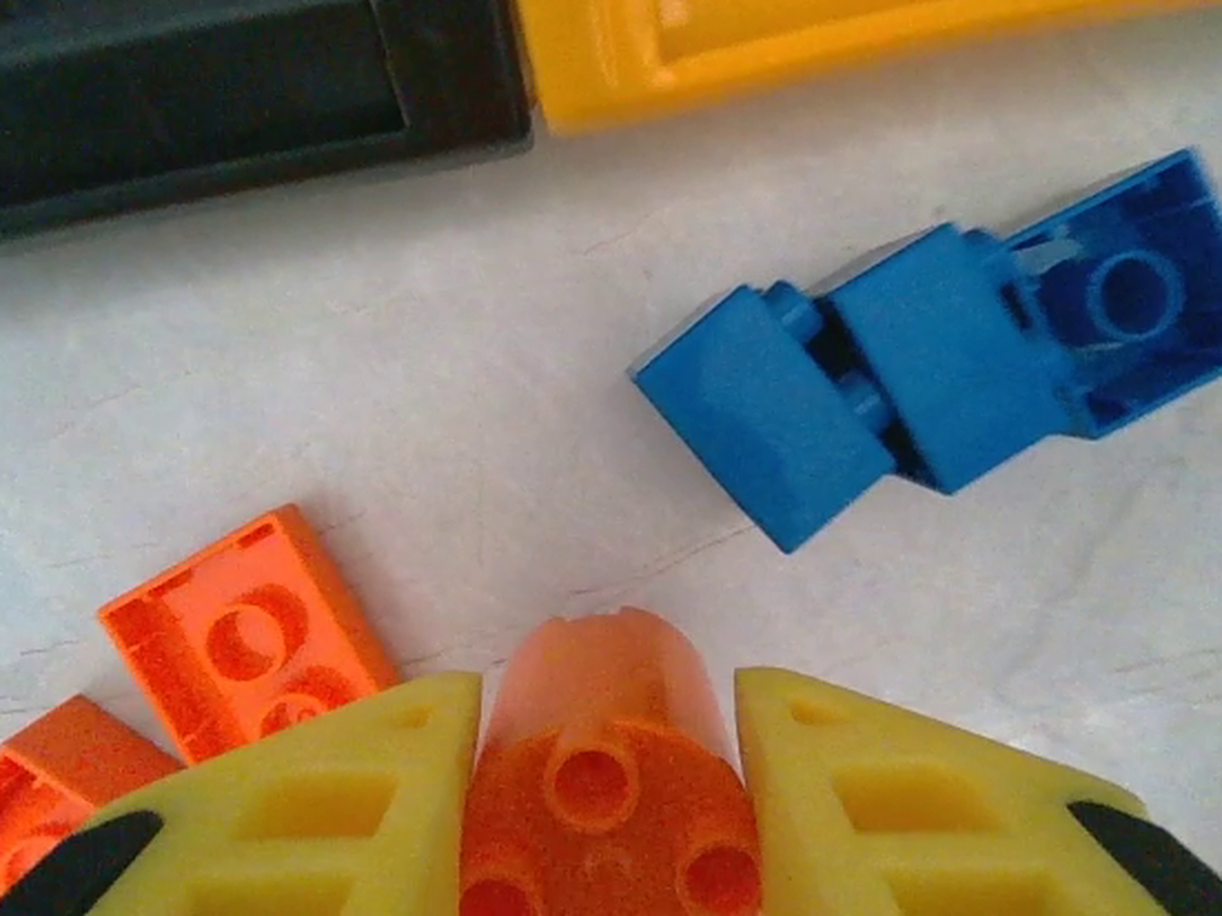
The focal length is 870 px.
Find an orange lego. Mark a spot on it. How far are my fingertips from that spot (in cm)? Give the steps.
Where the fingertips would meet: at (609, 716), depth: about 9.3 cm
Orange lego: at (247, 639), depth: about 13.7 cm
Ahead = object depth - fingertip depth = 13.7 - 9.3 = 4.4 cm
Right of the fingertips: about -5.7 cm
Down from the fingertips: about 0.5 cm
Total distance = sqrt(ahead^2 + right^2 + down^2) = sqrt(4.4^2 + (-5.7)^2 + 0.5^2) = 7.2 cm
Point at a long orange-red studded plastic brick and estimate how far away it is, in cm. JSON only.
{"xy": [78, 759], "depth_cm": 13.2}
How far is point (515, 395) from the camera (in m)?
0.144
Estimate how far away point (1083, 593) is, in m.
0.147
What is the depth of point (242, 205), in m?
0.142
